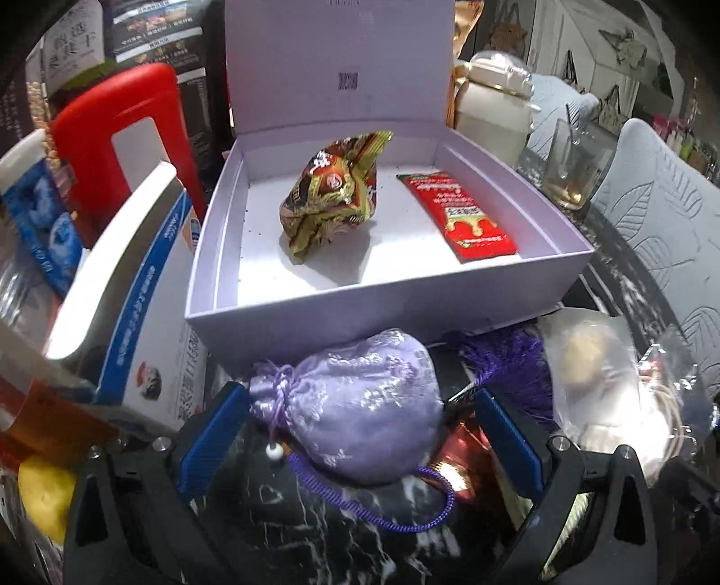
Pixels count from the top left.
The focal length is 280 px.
Question: the crumpled gold-and-red snack bag near column 333, row 193 further than 30 cm from cam
Answer: no

Question: Kindly provide the distance between the spot at pixel column 281, row 186 and the open lavender box near column 314, row 333. In centimetres, please. Leave out the unit.
Answer: 19.2

Question: i need the depth for the lilac drawstring pouch near column 360, row 400
In centimetres, please. Leave out the unit.
Answer: 9.4

Question: What's the camera depth reading for the open lavender box near column 314, row 333 in centimetres? Leave out the unit.
Answer: 10.9

Question: The blue-and-white carton near column 149, row 288 vs the flat red sachet near column 463, row 216: is the first one farther from the camera?
Answer: no

